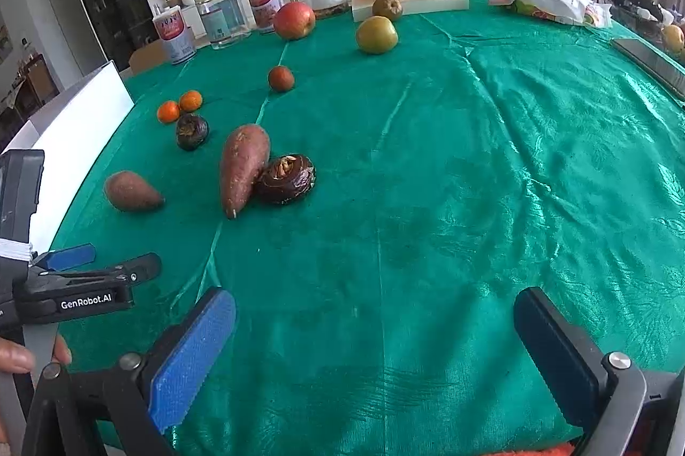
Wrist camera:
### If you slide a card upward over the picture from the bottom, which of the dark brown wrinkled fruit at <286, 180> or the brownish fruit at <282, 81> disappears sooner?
the dark brown wrinkled fruit

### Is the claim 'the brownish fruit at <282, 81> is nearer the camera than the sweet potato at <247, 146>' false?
yes

